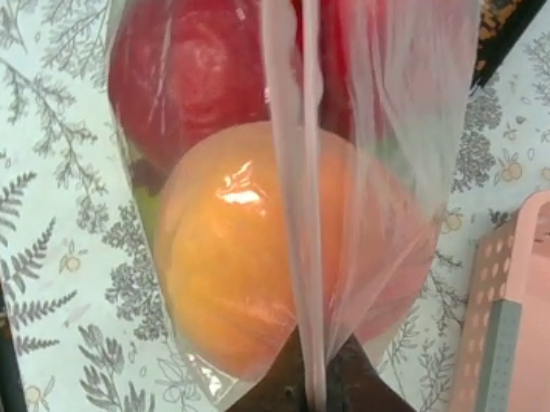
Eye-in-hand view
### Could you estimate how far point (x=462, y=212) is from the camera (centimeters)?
The camera is 42.8 cm from point (x=462, y=212).

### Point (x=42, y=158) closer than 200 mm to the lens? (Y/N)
N

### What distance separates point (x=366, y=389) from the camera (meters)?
It's about 0.098 m away.

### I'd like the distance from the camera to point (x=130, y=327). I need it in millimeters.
I'd say 378 mm.

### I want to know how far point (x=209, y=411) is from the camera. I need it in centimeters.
Looks like 37.3 cm.

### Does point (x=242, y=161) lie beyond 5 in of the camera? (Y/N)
Y

